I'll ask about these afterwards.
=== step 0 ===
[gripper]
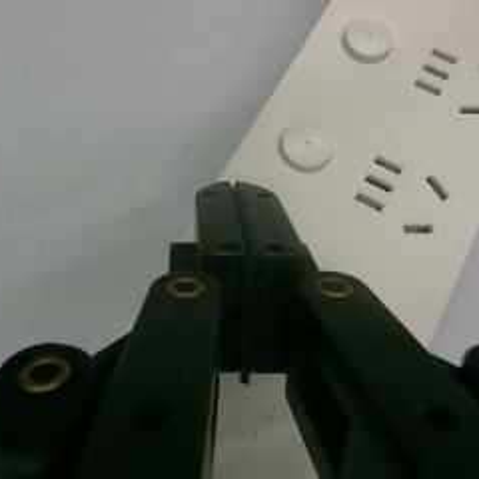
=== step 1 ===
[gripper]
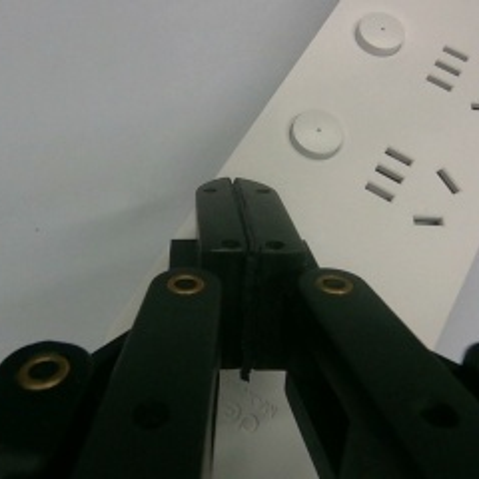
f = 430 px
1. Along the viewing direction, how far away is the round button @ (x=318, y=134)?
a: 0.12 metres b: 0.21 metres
a
